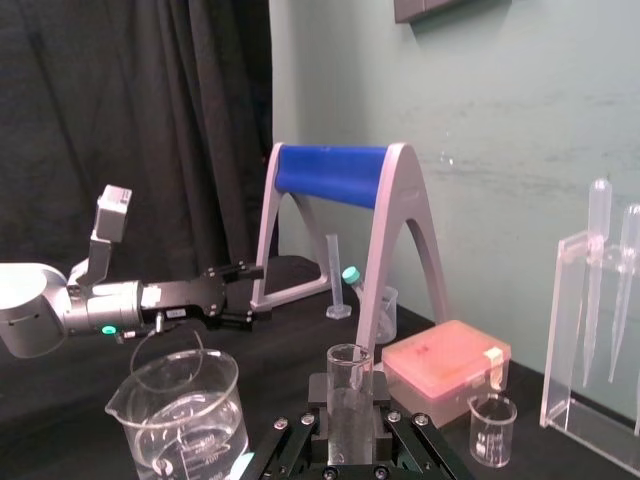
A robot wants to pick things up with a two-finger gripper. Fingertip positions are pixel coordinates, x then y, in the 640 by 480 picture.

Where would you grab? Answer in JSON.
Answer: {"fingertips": [[455, 426], [527, 442]]}

